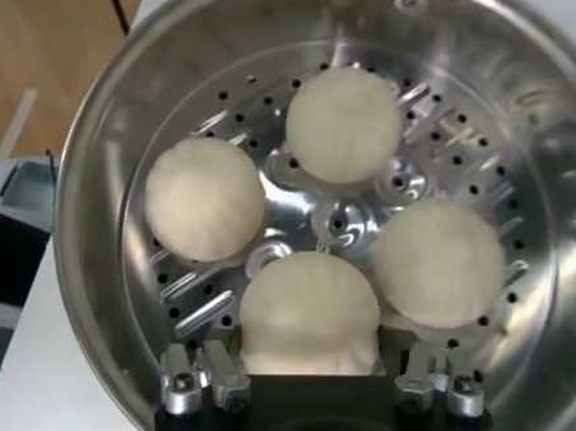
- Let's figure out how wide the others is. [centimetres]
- 7.1 cm
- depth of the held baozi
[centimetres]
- 23.3 cm
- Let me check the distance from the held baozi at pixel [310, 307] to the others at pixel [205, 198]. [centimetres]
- 8.4 cm
